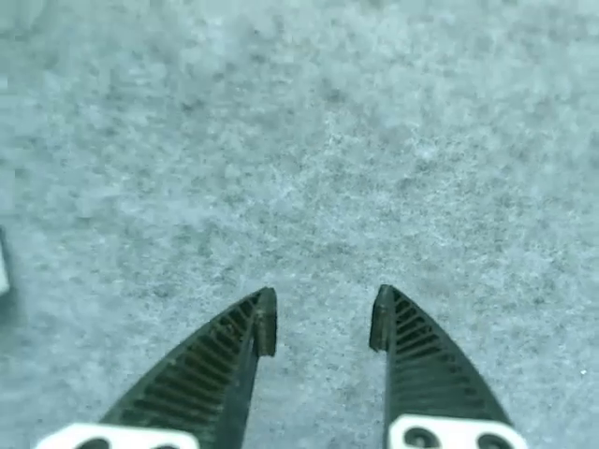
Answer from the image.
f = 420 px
Is the spot at pixel column 159, row 390 at a shallower depth than the spot at pixel column 79, row 215?
Answer: yes
Range to the spot at pixel column 419, row 61?
Answer: Roughly 14.5 centimeters.
Could you tell me how far apart the spot at pixel column 79, row 215 and the spot at pixel column 419, row 61 really are?
Answer: 13.1 centimeters or so.
